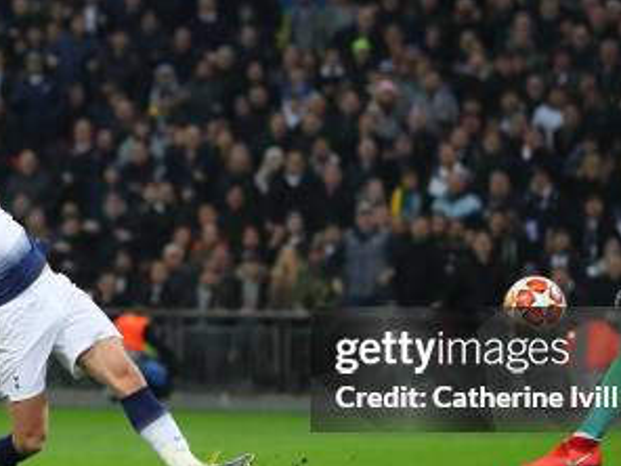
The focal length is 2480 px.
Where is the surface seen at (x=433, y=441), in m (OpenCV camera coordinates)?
(1.04, 1.78, 21.15)

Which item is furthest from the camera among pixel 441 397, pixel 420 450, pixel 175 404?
pixel 175 404

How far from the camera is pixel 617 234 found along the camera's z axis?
26.6 metres

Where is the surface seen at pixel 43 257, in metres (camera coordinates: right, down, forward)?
(-1.49, 0.13, 13.77)

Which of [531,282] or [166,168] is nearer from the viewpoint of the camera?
[531,282]

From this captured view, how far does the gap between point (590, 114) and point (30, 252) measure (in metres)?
14.6

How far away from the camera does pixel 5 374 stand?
13547mm

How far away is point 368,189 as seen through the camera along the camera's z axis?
27.7 metres

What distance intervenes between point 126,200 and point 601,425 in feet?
58.0

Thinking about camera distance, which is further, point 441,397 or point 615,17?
point 615,17

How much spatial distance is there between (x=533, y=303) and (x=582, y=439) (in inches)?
76.8

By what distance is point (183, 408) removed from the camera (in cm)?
2787

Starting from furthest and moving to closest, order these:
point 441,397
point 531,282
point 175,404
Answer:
point 175,404
point 441,397
point 531,282

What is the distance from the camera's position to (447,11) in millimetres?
29838

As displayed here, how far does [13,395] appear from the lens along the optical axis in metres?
13.5

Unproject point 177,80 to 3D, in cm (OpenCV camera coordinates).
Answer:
(-166, -190, 3090)

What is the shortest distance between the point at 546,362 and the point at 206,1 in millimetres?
9159

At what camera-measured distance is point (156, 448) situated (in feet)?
44.0

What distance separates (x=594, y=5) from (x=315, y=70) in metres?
3.57

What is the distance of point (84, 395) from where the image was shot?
28.9m

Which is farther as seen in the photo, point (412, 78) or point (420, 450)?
point (412, 78)

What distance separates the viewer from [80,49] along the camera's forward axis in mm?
31562

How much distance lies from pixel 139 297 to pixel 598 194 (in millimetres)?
5619
